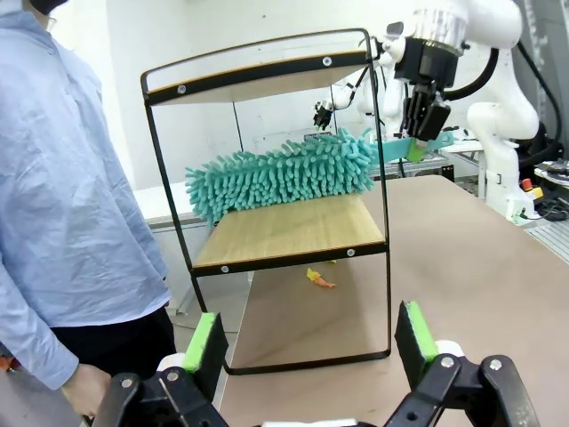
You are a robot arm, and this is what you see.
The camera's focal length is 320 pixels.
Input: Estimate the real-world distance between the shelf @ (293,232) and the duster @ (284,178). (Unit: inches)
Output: About 4.3 in
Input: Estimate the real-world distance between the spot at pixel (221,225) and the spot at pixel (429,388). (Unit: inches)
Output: About 14.5 in
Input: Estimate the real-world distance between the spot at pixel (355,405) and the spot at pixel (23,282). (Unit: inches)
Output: About 17.5 in
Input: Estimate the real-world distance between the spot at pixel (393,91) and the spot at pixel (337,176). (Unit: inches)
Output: About 63.0 in
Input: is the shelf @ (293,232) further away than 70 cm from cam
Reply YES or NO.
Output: NO
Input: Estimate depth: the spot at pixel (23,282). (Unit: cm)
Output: About 32.0 cm
